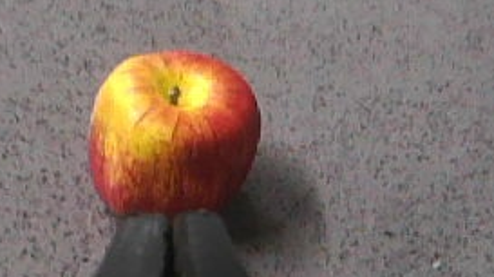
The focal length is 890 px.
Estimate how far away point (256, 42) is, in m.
0.50
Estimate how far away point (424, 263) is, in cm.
37.9
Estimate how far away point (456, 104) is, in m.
0.47
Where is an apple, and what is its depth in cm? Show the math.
Pixel: (176, 124)
Endpoints: (91, 133), (259, 133)
Size in pixels = 259 − 91 = 168 px
Real size ≈ 6.9 cm
Depth = focal length × real size / size in pixels = 890 × 6.9 / 168 = 36.6 cm
